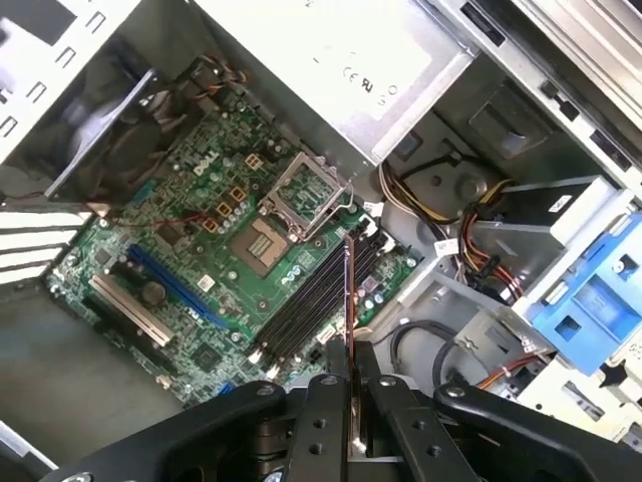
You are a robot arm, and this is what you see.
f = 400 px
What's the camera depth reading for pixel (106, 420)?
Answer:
Seen from the camera, pixel (106, 420) lies at a depth of 29.3 centimetres.
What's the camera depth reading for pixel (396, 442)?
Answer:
Seen from the camera, pixel (396, 442) lies at a depth of 8.5 centimetres.
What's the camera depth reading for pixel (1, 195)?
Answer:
Seen from the camera, pixel (1, 195) lies at a depth of 21.7 centimetres.
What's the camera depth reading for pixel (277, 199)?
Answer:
Seen from the camera, pixel (277, 199) lies at a depth of 34.5 centimetres.
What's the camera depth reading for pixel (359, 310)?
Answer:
Seen from the camera, pixel (359, 310) lies at a depth of 36.0 centimetres.
